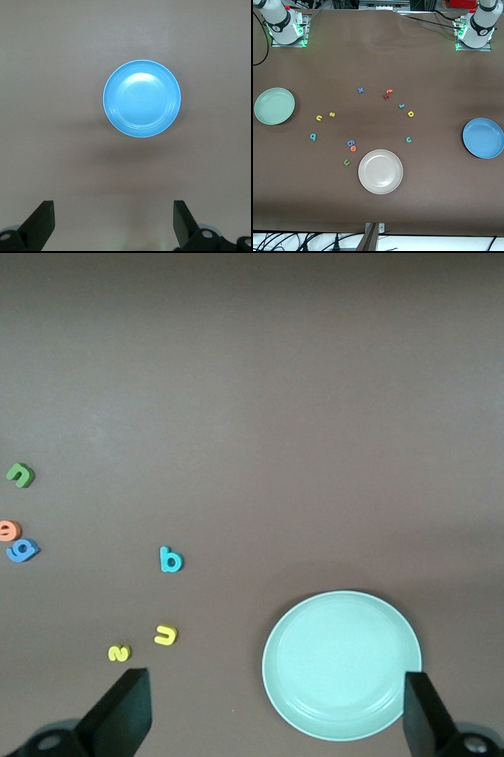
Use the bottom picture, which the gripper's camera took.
Operator: The green plate at (343,664) — how far ahead of the fingertips along the approach axis? I need it in millimeters. Roughly is fine.
Robot: Approximately 379mm.
Operator: Determine the left-right offset of the green plate at (343,664) from the fingertips. I need it in millimeters. Roughly is fine.
Robot: Right 58mm.
